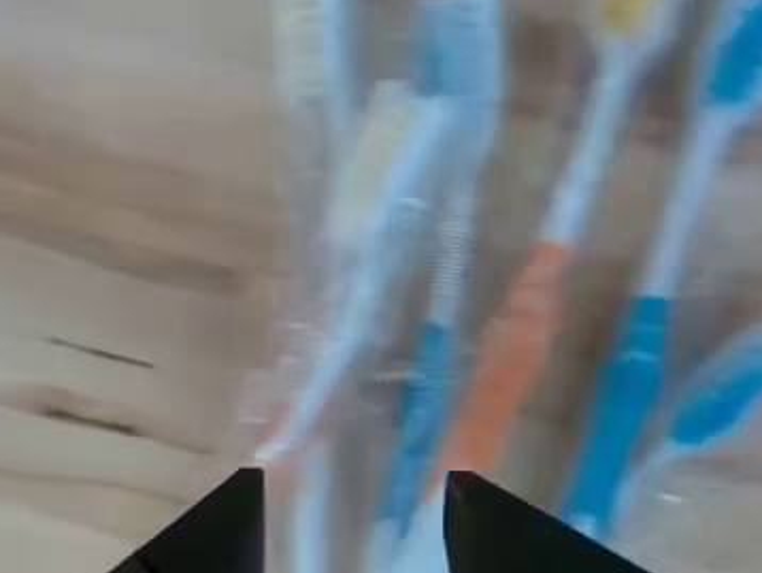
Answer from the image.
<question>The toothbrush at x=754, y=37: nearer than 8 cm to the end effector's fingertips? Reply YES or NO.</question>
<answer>NO</answer>
